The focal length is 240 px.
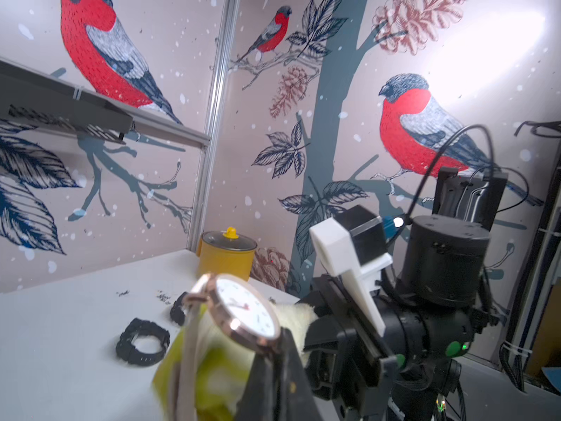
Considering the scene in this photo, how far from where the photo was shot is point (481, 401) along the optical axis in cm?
49.0

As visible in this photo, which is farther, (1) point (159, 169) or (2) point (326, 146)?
(1) point (159, 169)

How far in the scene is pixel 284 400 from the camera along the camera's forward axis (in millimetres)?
64

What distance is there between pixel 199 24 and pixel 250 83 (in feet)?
0.81

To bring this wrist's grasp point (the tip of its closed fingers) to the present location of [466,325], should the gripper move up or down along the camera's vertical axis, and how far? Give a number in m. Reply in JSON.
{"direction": "down", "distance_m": 0.048}

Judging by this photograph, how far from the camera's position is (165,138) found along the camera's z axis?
0.78 meters

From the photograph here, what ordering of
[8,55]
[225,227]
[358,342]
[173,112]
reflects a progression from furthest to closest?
[225,227] → [173,112] → [8,55] → [358,342]

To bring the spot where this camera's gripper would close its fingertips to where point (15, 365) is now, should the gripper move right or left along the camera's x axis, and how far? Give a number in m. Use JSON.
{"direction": "left", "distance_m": 0.386}

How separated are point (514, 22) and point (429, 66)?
0.19 metres

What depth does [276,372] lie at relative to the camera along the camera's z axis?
77 millimetres

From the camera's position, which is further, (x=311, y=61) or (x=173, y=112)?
(x=173, y=112)

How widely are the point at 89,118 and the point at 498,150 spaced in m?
0.91

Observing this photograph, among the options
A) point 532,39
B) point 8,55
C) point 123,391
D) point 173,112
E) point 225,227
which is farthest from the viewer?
point 225,227

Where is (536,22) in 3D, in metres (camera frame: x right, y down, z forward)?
(0.598, -0.412, 0.560)

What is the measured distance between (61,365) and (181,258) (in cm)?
47.5

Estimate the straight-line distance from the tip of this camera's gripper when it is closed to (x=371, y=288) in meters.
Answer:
0.11

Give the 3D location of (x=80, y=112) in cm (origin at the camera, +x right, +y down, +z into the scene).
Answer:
(-36.1, -16.5, 41.2)

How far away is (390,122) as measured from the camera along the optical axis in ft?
2.17

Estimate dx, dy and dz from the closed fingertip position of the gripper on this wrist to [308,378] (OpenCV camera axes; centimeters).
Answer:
(2.6, 8.2, 10.5)

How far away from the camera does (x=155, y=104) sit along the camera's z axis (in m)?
0.72

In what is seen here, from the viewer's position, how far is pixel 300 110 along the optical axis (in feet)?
2.48

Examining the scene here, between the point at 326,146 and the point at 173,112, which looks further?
the point at 173,112

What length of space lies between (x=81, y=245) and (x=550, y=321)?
1190 mm

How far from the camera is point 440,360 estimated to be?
215 millimetres

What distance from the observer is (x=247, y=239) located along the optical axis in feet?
2.52

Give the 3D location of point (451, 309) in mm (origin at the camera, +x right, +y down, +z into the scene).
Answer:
(151, 82, 215)

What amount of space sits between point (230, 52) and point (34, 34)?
57.9cm
